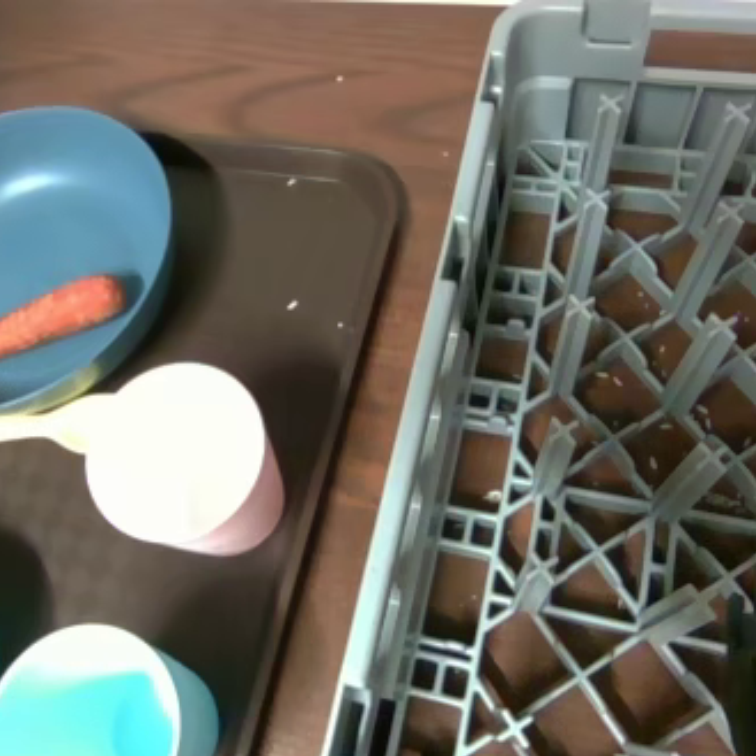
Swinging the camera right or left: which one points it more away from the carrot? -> right
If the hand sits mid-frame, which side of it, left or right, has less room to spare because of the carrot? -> left
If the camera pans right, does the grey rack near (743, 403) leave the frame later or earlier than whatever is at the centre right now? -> later
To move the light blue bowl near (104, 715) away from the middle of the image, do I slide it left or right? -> left
